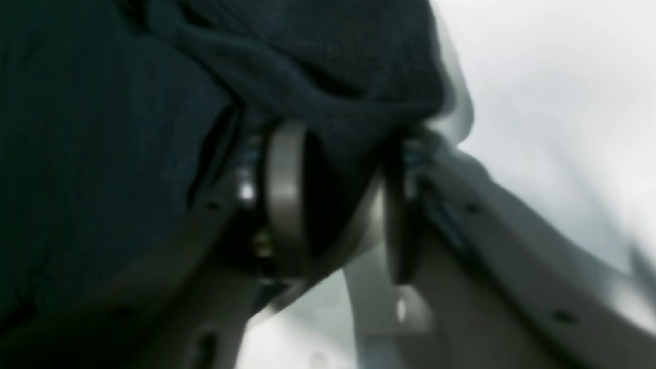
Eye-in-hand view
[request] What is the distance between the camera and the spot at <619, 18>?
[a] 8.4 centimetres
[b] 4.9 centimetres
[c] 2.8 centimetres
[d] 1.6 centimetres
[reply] [a]
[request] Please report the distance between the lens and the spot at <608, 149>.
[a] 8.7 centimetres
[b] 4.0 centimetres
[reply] [a]
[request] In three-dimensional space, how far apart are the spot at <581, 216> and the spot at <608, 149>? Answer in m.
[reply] 0.017 metres
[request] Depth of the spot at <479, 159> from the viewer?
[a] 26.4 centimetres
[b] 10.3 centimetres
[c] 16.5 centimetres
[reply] [b]
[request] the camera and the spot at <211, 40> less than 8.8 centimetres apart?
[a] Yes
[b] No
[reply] [b]
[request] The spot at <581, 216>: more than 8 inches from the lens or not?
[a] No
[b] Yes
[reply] [a]
